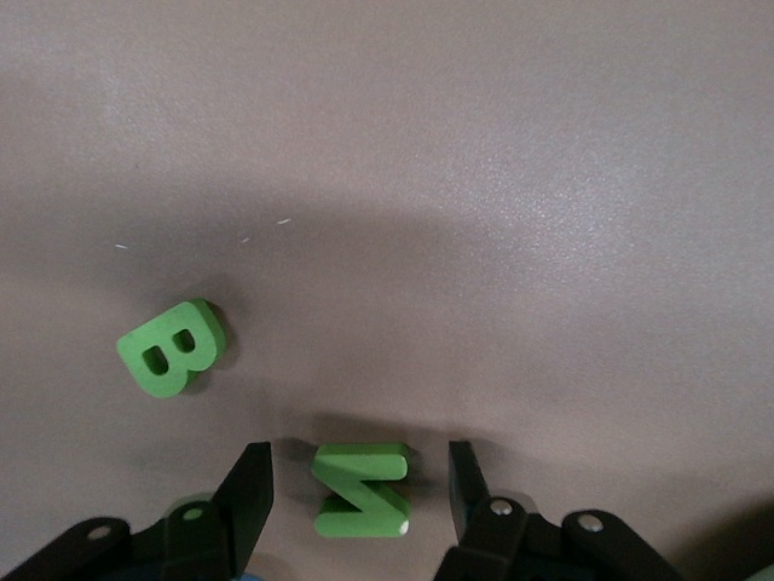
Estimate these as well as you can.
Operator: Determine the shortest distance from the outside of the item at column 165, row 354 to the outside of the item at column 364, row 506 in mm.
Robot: 44 millimetres
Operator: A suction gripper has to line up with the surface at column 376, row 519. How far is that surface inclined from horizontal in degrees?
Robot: 3 deg
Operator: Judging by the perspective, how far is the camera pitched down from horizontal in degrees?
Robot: 82 deg
